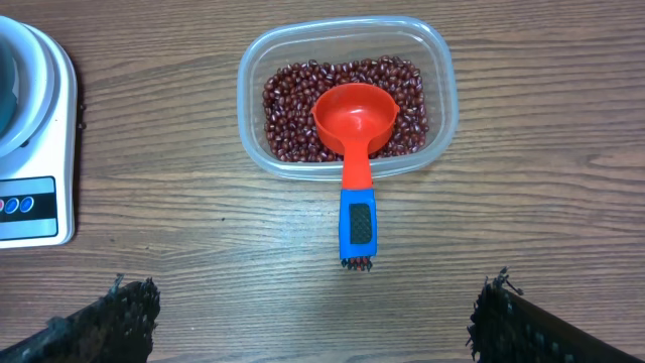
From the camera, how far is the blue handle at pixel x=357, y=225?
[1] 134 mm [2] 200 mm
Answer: 2
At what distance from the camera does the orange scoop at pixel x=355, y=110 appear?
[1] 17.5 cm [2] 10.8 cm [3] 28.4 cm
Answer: 3
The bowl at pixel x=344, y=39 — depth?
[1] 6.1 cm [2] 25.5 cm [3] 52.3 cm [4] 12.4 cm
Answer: 2
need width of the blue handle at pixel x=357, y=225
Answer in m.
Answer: 0.023 m.
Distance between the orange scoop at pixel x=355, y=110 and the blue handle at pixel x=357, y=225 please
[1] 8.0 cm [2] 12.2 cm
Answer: 2
